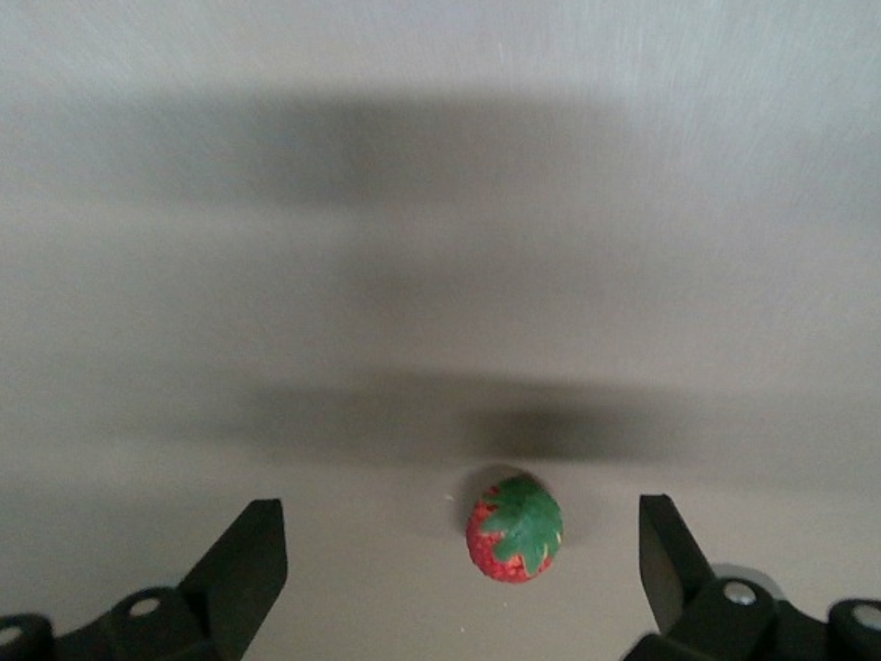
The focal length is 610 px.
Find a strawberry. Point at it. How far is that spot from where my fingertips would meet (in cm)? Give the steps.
Where the fingertips would meet: at (463, 508), depth ≈ 16.4 cm
Strawberry: at (515, 524), depth ≈ 18.7 cm
Ahead = object depth − fingertip depth = 18.7 − 16.4 = 2.3 cm
Right of the fingertips ≈ 1.5 cm
Down from the fingertips ≈ 1.4 cm
Total distance = √(ahead² + right² + down²) = √(2.3² + 1.5² + 1.4²) = 3.1 cm
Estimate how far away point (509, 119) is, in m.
0.17
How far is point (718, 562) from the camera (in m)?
0.21
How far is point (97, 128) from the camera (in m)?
0.18
